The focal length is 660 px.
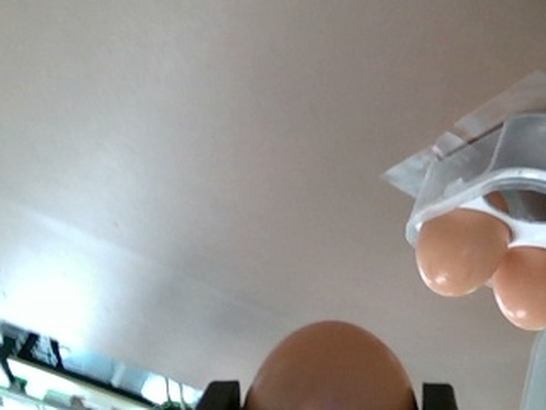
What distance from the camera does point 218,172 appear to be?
42.3cm

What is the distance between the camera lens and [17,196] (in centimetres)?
61.4

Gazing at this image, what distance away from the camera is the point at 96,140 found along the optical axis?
1.464 feet

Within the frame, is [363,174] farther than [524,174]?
Yes

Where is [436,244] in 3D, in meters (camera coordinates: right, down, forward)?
(0.073, 0.017, 0.287)

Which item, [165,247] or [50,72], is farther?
[165,247]

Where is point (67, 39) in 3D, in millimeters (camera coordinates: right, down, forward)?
(-101, -83, 345)

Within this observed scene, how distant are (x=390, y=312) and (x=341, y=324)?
15.64 inches

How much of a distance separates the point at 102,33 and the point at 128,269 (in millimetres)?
416

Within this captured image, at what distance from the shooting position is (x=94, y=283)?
32.33 inches

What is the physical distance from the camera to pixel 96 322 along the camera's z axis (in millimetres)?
1064

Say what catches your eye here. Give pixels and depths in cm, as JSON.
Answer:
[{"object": "box", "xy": [543, 222], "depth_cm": 27.9}]

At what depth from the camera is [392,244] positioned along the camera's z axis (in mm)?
425

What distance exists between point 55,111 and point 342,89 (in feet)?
0.691

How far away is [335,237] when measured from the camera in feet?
1.472

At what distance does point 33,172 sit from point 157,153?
0.521 feet

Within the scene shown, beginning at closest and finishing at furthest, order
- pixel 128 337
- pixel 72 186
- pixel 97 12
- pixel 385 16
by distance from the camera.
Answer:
pixel 385 16 → pixel 97 12 → pixel 72 186 → pixel 128 337

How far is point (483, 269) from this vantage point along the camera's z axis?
0.287 metres
